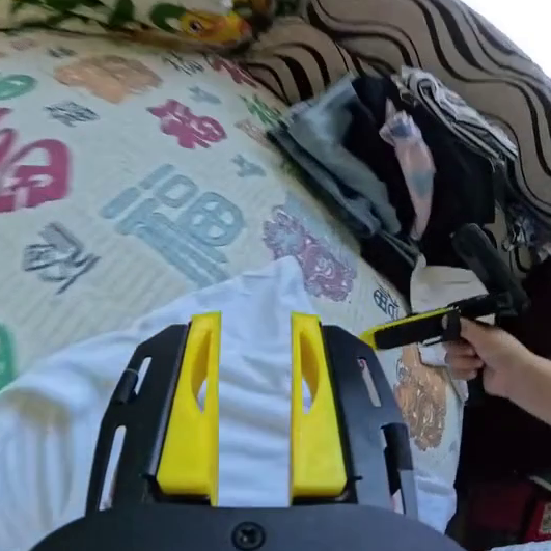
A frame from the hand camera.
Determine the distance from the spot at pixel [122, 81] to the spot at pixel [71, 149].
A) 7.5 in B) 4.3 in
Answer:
A
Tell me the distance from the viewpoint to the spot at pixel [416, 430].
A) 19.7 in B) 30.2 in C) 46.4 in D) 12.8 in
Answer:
D
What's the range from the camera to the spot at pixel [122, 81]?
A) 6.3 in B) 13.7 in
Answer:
B
